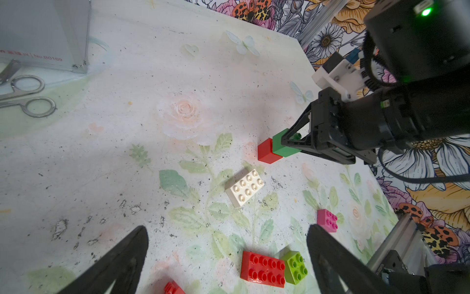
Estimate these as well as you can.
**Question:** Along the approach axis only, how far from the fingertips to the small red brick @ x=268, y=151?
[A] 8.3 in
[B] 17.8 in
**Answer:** A

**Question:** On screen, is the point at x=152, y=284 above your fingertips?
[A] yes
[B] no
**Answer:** B

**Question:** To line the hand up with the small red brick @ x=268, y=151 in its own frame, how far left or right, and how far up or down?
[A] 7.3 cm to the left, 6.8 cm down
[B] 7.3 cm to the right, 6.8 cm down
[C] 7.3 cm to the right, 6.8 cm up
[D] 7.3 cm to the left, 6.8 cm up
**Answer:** B

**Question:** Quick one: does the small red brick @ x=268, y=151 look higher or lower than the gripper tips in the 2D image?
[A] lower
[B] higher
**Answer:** B

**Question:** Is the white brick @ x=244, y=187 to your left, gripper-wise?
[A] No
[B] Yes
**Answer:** A

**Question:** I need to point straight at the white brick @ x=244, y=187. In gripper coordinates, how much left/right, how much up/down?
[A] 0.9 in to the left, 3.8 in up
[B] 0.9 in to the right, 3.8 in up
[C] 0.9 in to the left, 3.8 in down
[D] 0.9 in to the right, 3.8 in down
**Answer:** D

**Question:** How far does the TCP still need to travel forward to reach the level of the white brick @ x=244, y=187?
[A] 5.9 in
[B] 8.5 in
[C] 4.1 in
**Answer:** A

